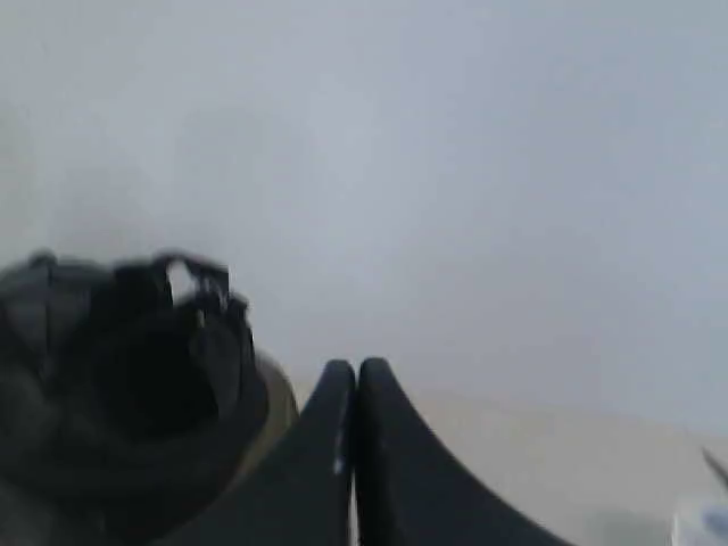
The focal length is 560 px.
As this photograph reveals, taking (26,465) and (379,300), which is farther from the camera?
(379,300)

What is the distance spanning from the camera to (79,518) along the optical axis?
0.371 metres

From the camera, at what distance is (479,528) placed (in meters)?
0.062

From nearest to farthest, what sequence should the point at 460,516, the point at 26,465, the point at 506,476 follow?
the point at 460,516
the point at 26,465
the point at 506,476

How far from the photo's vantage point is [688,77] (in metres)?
0.586

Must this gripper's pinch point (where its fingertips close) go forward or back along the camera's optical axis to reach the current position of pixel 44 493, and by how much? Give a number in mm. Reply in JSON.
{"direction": "forward", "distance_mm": 246}

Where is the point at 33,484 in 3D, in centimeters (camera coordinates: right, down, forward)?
(-21.3, 15.1, 36.5)

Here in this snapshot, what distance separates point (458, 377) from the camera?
2.284 ft

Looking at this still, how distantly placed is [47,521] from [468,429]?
37.7 centimetres

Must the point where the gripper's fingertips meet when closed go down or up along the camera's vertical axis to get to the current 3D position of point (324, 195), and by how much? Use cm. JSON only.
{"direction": "up", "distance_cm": 9.6}

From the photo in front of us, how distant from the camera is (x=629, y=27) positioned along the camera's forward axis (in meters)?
0.576

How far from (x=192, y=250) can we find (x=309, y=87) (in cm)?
24.0

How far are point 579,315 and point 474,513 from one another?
0.649m

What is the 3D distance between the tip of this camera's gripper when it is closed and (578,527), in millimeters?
418

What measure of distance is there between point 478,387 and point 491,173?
263mm

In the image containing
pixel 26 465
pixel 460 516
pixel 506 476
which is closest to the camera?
pixel 460 516

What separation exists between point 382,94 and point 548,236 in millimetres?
246

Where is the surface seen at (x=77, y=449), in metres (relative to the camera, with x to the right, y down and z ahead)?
(-0.189, 0.132, 0.376)

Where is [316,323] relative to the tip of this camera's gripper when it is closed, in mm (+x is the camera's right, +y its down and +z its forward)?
(-56, 58, 571)

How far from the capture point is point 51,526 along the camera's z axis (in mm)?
372

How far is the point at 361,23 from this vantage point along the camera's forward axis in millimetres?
592

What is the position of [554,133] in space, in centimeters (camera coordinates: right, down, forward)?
(20.8, -12.7, 61.1)

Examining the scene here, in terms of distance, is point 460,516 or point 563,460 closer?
point 460,516

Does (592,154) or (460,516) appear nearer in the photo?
(460,516)

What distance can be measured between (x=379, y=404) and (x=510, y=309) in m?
0.601

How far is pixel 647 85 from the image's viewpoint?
0.591 metres

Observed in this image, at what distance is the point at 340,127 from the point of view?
0.624 m
